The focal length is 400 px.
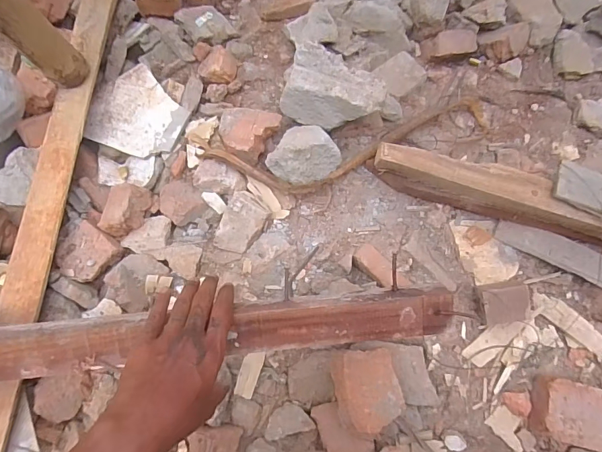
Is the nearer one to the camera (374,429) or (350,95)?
(374,429)

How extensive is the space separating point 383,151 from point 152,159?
1.266ft

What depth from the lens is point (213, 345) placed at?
0.375 metres

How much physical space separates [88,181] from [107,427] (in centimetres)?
47.4

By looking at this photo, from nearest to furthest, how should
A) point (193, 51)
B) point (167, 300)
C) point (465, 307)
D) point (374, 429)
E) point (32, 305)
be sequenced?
point (167, 300)
point (374, 429)
point (32, 305)
point (465, 307)
point (193, 51)

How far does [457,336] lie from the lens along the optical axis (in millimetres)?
626

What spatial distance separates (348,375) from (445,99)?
521mm

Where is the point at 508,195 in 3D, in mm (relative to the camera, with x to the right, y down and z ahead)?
(316, -46, 603)

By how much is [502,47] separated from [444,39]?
0.111m

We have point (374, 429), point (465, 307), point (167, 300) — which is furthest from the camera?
point (465, 307)

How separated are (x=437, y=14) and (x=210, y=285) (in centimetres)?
60.8

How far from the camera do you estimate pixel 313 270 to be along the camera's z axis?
0.623 m

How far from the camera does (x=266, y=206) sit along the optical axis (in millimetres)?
643

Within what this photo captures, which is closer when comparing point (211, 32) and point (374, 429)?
point (374, 429)

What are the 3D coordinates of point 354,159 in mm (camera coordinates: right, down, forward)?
(90, -110, 659)

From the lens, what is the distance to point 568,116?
28.03 inches

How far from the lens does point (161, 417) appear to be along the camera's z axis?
322 mm

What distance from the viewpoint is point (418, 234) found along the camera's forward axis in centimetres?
66.0

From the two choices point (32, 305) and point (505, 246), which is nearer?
point (32, 305)

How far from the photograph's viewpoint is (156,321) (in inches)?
15.44

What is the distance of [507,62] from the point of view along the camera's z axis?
2.412 ft

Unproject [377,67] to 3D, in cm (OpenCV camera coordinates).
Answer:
(13.8, -28.7, 71.7)

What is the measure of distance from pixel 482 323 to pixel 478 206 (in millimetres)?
187
